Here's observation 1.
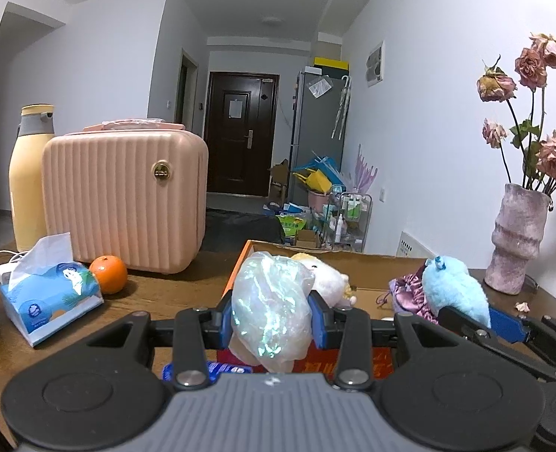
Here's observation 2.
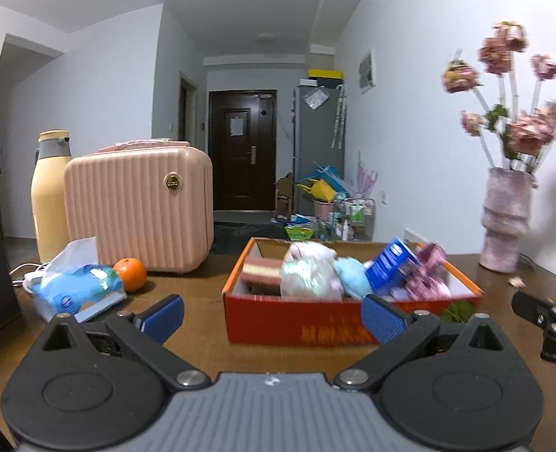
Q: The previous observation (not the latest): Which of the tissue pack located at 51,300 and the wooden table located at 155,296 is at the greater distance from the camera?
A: the wooden table
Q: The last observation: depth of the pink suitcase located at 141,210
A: about 0.461 metres
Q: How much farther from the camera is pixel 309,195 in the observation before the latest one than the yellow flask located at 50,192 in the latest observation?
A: 2.388 metres
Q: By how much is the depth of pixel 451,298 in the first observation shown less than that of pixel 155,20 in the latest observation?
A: 1.970 metres
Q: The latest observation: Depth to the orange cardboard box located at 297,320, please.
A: about 0.301 metres
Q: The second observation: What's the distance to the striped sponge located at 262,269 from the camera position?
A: about 0.361 metres
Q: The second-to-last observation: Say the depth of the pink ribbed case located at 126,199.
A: about 0.387 metres
